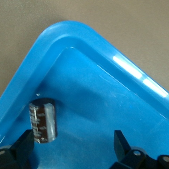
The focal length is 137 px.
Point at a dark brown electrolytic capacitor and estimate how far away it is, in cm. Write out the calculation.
Location: (42, 120)
Edge pixels: (41, 98), (44, 143)
Apparent size = √((44 - 41)² + (143 - 98)²) = 45 px
Real size ≈ 5.0 cm
Distance from the camera = focal length × real size / apparent size = 137 × 5.0 / 45 = 15.2 cm
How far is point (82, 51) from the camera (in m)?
0.150
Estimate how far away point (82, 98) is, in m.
0.172
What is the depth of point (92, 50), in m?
0.136
